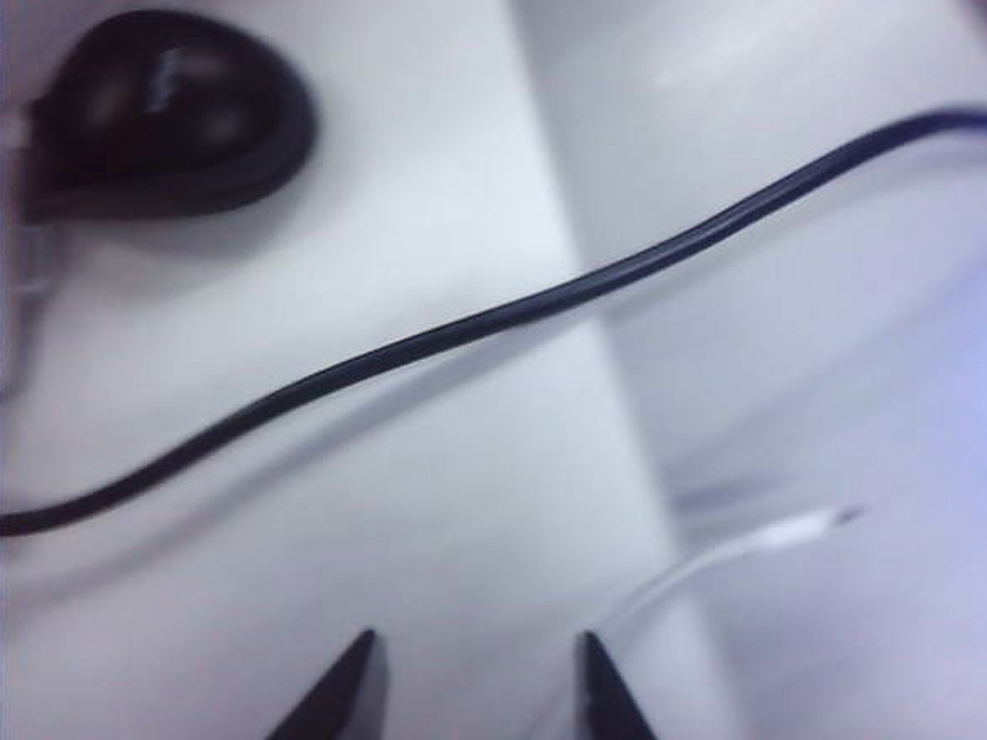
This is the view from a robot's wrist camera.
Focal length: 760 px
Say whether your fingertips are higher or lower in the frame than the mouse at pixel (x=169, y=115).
lower

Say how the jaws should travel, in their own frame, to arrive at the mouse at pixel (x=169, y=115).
left 10.0 cm / up 2.8 cm / forward 15.5 cm

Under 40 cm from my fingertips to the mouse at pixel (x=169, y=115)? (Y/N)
Y

